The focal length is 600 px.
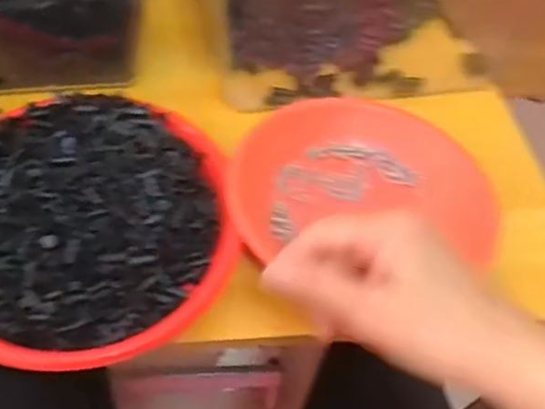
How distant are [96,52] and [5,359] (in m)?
0.28

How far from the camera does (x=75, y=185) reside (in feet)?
1.38

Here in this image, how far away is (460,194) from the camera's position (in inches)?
20.46

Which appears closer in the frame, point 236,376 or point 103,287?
point 103,287

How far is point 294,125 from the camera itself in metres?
0.50

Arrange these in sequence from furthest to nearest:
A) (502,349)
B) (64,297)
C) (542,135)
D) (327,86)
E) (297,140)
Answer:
1. (542,135)
2. (327,86)
3. (297,140)
4. (64,297)
5. (502,349)

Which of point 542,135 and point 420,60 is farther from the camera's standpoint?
point 542,135

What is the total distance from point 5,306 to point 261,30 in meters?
0.36

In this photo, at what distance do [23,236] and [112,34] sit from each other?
215 millimetres

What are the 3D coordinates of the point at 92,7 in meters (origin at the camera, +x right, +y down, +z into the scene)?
(-0.154, -0.166, 0.486)

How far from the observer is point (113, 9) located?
0.50m

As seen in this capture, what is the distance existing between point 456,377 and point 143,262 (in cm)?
21.0

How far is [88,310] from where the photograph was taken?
377 mm

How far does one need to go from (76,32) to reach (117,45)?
1.49 inches

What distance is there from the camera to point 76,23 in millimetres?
495

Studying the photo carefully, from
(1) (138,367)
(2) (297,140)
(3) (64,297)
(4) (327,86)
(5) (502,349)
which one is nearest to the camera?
(5) (502,349)

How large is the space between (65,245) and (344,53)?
0.34 meters

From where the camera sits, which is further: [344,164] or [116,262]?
[344,164]

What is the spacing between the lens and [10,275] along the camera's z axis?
1.192 feet

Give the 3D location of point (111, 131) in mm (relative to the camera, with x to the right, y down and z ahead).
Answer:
(-129, -58, 457)

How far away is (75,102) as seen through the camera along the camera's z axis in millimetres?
486

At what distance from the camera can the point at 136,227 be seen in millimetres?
410

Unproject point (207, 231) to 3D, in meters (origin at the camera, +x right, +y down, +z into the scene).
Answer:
(-0.050, 0.020, 0.436)
